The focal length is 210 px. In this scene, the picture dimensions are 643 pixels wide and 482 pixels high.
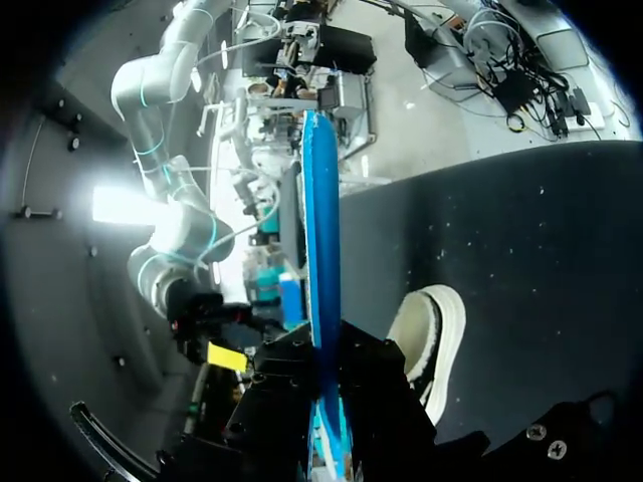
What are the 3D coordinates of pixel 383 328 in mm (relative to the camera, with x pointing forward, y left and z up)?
(378, -107, -157)

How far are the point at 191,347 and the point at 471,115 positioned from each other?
123.1 centimetres

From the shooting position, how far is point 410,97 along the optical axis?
1.109 metres

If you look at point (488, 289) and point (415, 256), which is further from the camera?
point (415, 256)

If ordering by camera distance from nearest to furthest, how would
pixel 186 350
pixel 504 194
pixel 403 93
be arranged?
pixel 504 194, pixel 186 350, pixel 403 93

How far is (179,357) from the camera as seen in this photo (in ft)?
9.826

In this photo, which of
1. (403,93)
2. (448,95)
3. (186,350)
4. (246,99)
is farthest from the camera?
(246,99)

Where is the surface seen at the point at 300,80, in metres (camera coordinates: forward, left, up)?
(2.131, 0.348, 2.167)

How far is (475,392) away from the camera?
0.162 m

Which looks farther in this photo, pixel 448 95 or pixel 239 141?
pixel 239 141

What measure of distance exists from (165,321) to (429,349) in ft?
14.811

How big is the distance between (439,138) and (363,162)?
0.988 metres

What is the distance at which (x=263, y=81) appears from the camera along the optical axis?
1.792 meters

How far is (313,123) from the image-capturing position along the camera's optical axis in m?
0.066

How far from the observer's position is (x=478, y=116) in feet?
2.093

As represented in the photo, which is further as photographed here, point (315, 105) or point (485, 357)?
point (315, 105)

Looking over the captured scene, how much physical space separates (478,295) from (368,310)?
0.920ft

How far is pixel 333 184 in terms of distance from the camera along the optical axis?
71 millimetres

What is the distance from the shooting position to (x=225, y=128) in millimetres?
1102

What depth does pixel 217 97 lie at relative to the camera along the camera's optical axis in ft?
12.774

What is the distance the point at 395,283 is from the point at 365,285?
11.4cm

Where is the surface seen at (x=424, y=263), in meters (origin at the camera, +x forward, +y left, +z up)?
(0.270, -0.132, -0.023)

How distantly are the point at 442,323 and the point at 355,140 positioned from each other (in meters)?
1.982
